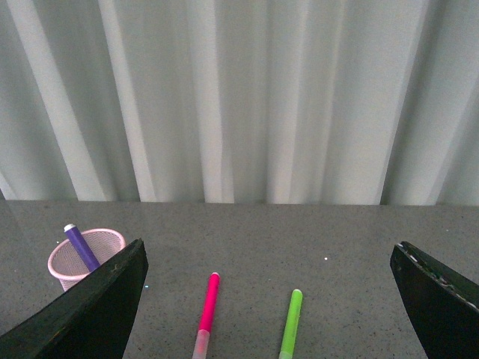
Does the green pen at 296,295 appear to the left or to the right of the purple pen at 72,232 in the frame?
Right
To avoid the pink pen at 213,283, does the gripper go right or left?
Right
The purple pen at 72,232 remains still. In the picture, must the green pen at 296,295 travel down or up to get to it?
Up
